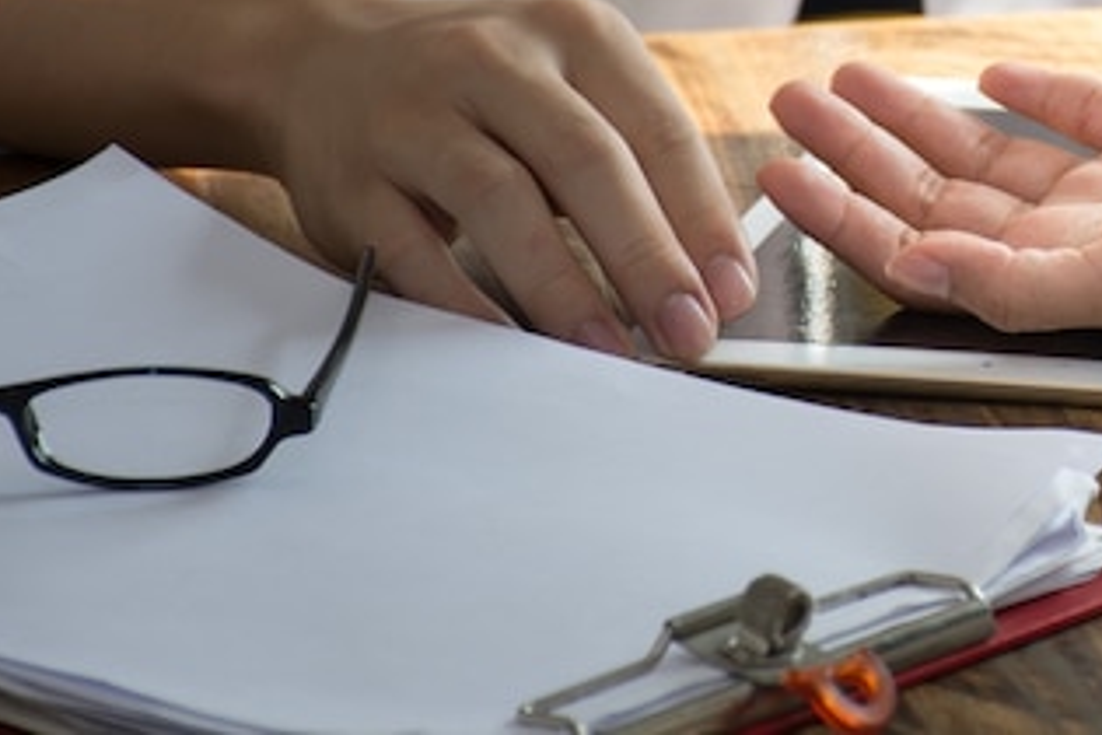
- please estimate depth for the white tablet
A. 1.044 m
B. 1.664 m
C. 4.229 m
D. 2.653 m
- A.
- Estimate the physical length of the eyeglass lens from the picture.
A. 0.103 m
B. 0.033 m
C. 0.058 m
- C.
